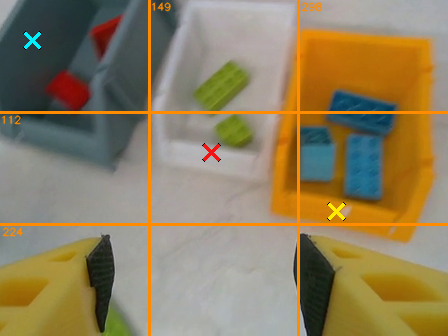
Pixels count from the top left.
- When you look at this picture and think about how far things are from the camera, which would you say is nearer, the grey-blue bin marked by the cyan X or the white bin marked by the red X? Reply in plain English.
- The white bin is closer to the camera.
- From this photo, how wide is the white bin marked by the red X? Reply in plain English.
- 12.5 cm wide.
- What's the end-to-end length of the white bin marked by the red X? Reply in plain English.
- 18.7 cm, roughly.
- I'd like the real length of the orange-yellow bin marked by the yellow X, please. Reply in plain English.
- I make the orange-yellow bin marked by the yellow X about 18.0 cm.
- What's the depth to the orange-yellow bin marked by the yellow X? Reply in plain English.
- Maybe 30.9 cm.
